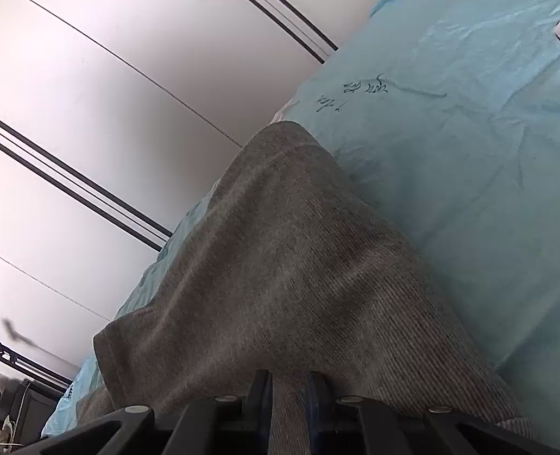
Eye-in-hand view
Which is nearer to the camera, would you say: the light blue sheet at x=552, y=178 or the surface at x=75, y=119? light blue sheet at x=552, y=178
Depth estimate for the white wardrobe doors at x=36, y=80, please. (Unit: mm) 1030
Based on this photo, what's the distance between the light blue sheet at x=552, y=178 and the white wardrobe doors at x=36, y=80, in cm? 131.1
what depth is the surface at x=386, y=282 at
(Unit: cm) 13.5
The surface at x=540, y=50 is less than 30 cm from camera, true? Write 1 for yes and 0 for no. 1
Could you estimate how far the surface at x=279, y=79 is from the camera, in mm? 1215
